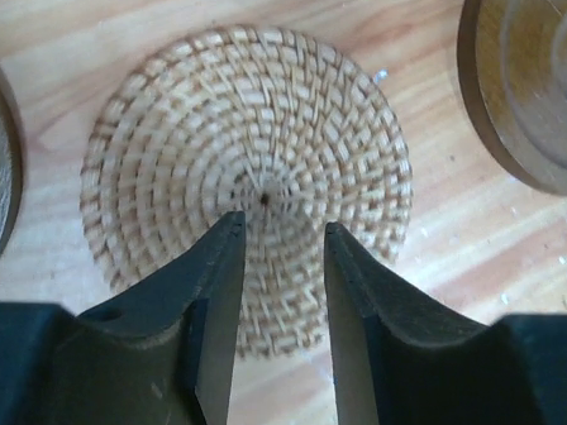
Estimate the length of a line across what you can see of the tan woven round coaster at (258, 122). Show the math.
Actual span: about 10.8 cm
Edges: (105, 107), (394, 256)
Span in the image = sqrt((394 - 105)^2 + (256 - 107)^2) = 325 px
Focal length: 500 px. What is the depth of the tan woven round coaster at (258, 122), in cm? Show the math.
Depth = focal length * actual span / span in the image = 500 * 10.8 / 325 = 16.6 cm
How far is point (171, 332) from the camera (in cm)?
6.3
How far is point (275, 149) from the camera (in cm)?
16.3
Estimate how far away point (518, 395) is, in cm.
3.3
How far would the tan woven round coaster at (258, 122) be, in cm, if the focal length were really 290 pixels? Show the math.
Depth = focal length * actual span / span in the image = 290 * 10.8 / 325 = 9.6 cm
